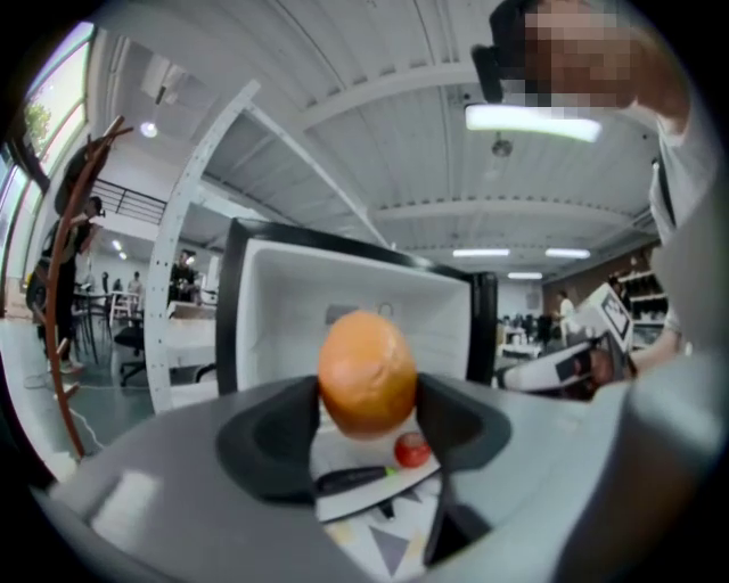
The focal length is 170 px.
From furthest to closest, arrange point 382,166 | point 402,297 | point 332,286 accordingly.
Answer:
1. point 382,166
2. point 402,297
3. point 332,286

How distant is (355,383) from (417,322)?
0.38 meters

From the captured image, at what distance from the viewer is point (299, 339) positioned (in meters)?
0.35

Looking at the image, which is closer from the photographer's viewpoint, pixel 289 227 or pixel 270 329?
pixel 289 227

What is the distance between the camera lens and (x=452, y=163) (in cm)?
160.0

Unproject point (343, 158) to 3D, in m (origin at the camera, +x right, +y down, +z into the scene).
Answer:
(-0.260, -1.566, 1.723)

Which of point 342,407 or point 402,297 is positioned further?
point 402,297

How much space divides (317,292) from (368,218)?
91.39 inches

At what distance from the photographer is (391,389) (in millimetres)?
74

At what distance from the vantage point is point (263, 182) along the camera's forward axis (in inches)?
32.22

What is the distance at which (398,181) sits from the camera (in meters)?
2.07

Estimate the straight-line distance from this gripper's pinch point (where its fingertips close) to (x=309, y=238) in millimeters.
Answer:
148

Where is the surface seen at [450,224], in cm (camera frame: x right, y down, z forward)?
(162.9, -127.7, 298.0)

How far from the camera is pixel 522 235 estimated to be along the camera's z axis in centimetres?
283.1

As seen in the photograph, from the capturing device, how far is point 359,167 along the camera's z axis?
186.8cm

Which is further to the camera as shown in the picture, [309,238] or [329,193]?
[329,193]

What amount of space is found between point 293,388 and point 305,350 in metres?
0.32

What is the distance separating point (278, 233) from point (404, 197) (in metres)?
2.72

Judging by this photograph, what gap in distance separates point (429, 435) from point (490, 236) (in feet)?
14.13

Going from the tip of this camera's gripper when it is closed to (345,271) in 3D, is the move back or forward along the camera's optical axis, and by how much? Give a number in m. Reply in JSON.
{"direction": "forward", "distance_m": 0.136}

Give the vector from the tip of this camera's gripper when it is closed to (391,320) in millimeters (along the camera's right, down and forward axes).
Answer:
(64, 28, 360)

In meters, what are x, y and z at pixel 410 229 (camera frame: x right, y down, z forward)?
(0.928, -1.277, 3.360)

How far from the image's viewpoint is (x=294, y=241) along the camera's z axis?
0.562ft

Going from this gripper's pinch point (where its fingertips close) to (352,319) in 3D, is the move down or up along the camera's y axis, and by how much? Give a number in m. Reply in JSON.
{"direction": "up", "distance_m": 0.037}

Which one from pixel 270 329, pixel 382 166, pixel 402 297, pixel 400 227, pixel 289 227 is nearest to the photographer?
pixel 289 227

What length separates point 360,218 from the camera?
1209mm

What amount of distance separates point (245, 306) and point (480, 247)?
191.83 inches
